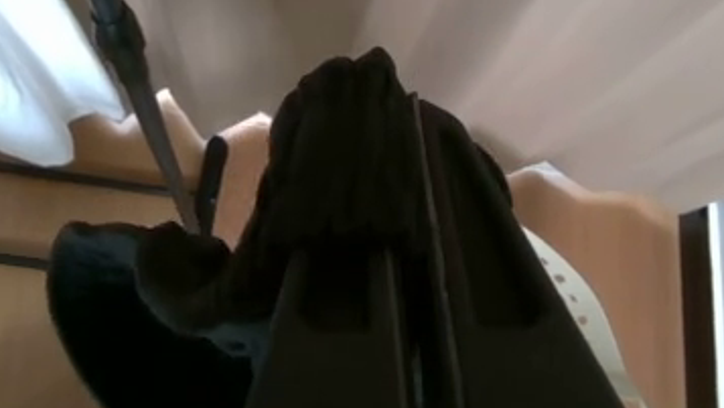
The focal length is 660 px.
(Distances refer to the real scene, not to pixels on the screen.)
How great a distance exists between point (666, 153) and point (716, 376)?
17.54 inches

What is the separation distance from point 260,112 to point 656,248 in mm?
864

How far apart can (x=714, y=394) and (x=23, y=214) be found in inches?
51.41

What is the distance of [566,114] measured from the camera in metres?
1.036

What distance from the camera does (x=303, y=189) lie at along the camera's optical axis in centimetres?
10.1

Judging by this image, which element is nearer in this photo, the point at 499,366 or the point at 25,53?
the point at 499,366

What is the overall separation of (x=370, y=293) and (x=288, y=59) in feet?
3.078

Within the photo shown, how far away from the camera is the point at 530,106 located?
102.4 cm

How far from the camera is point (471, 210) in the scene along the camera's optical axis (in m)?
0.104

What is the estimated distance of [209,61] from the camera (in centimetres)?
95.9

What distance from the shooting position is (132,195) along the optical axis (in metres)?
1.224

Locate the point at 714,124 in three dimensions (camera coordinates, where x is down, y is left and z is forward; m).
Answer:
(-0.119, -0.529, 0.994)

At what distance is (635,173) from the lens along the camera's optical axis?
1.261m

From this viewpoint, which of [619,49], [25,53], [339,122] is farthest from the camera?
[619,49]

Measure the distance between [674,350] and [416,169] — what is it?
1.419 meters

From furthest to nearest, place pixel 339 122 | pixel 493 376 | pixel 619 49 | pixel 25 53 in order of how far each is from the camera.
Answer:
1. pixel 619 49
2. pixel 25 53
3. pixel 339 122
4. pixel 493 376

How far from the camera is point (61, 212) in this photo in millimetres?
1192

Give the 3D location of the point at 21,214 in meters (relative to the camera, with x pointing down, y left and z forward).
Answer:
(0.018, 0.617, 1.179)

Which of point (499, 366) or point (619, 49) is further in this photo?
point (619, 49)

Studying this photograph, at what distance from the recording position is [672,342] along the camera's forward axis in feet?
4.444

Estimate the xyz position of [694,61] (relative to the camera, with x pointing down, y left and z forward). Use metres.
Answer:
(-0.176, -0.412, 0.814)

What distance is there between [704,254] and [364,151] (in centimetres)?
140.5
